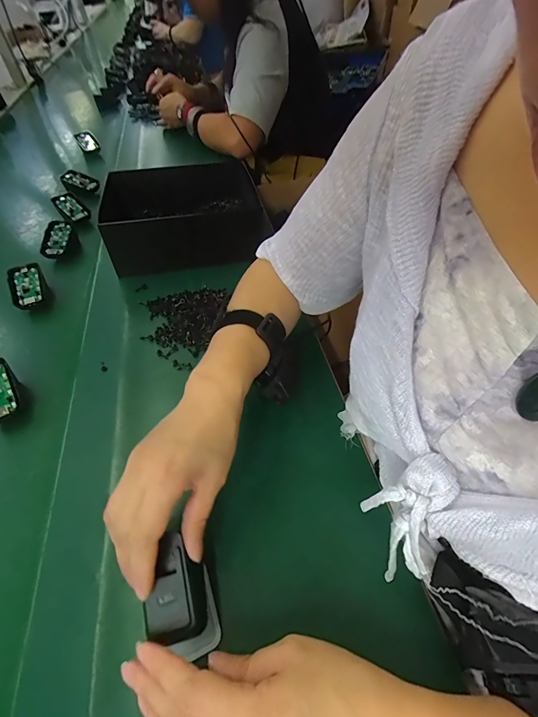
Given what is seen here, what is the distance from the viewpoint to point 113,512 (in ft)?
0.78

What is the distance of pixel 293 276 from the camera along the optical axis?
1.133ft

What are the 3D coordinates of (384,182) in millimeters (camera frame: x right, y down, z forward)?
(76, -117, 230)

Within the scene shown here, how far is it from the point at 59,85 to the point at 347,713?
1.63 m

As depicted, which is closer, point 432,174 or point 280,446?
point 432,174

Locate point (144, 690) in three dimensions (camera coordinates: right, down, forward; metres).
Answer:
(-0.075, 0.200, 0.209)

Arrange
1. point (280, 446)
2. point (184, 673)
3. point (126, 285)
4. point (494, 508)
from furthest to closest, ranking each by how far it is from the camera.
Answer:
point (126, 285) > point (280, 446) > point (184, 673) > point (494, 508)

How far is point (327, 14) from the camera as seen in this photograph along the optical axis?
2.08 meters

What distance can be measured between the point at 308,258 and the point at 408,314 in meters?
0.14

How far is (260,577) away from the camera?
282 millimetres

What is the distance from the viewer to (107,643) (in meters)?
0.26

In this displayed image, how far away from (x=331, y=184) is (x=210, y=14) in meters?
0.72

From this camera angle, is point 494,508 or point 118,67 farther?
point 118,67

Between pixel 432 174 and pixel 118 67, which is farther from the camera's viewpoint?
pixel 118 67

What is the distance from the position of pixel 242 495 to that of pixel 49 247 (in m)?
0.50

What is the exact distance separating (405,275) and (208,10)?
826 mm

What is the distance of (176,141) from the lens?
0.83 m

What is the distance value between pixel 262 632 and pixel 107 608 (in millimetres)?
121

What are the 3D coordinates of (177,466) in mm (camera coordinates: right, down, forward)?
(-60, 71, 229)

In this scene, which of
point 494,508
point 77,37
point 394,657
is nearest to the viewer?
point 494,508

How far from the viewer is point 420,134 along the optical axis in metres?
0.20

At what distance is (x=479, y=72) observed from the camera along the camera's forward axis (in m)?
0.17

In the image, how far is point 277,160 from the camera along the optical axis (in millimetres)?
969
